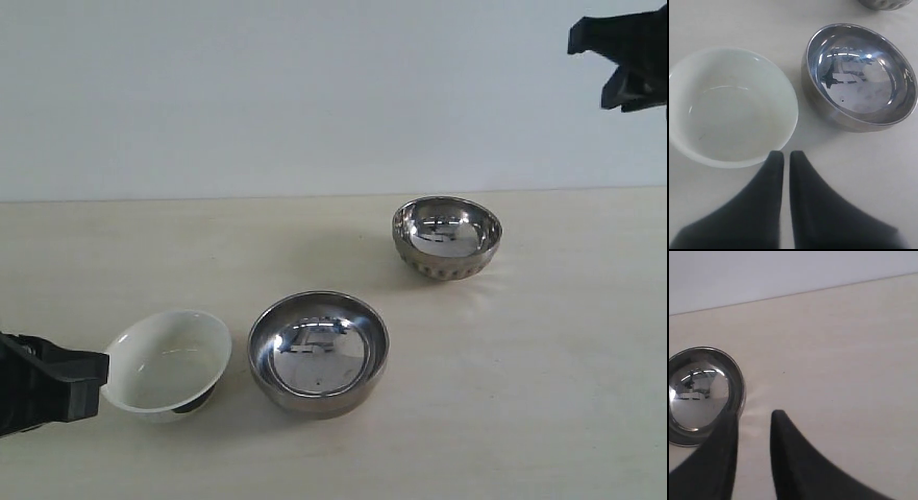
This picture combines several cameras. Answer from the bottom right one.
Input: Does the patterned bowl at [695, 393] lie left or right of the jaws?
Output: The answer is left.
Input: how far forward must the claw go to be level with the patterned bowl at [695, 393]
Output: 24 cm.
